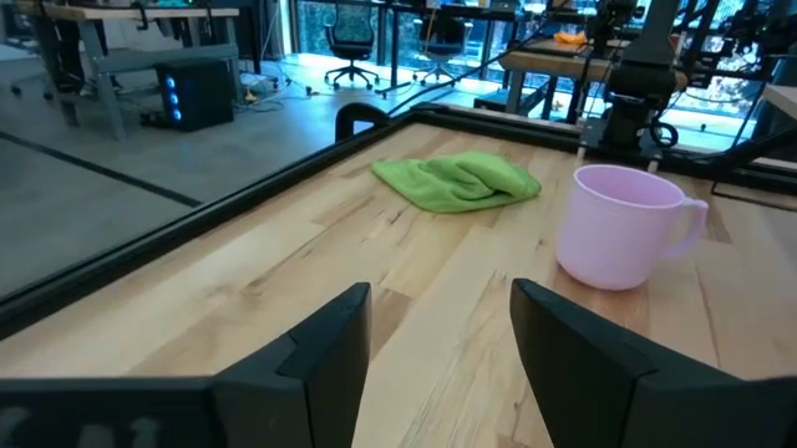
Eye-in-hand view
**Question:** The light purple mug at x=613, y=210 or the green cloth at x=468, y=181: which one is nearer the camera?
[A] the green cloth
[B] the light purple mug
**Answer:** [B]

